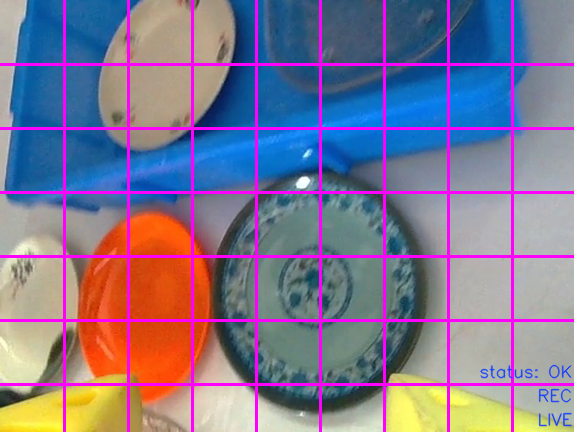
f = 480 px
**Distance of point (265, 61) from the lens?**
~36.7 centimetres

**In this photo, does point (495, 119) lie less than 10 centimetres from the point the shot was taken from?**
no

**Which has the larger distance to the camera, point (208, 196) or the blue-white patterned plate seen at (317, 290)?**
point (208, 196)

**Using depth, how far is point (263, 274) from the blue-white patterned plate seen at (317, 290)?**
~4.3 centimetres

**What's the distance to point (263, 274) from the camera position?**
~33.1 centimetres

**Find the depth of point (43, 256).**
~46.5 centimetres

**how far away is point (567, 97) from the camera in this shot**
~26.2 centimetres

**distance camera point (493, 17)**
~19.2 centimetres

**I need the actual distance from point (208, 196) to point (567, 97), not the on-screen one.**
~24.5 centimetres

